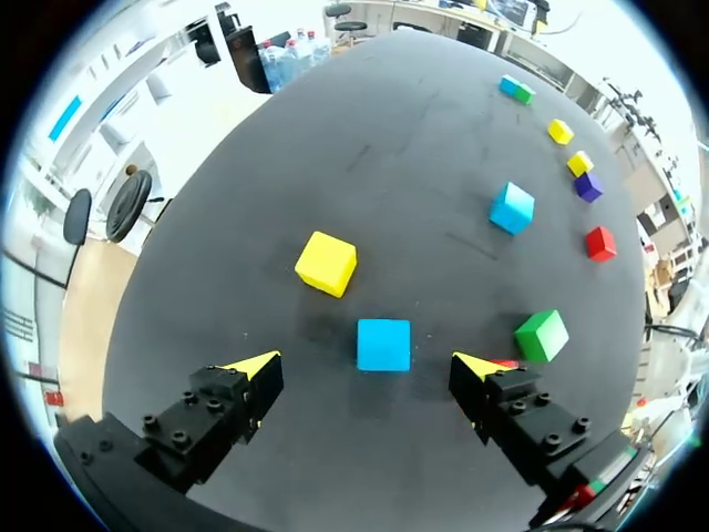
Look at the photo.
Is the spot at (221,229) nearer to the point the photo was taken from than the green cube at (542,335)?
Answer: No
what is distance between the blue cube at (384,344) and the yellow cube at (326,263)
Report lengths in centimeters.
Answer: Around 6.0 cm
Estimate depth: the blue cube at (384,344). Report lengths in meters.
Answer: Around 0.129 m
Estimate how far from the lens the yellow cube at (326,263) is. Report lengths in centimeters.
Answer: Around 14.3 cm
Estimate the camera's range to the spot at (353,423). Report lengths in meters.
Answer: Around 0.138 m
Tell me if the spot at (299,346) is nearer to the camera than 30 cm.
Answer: Yes
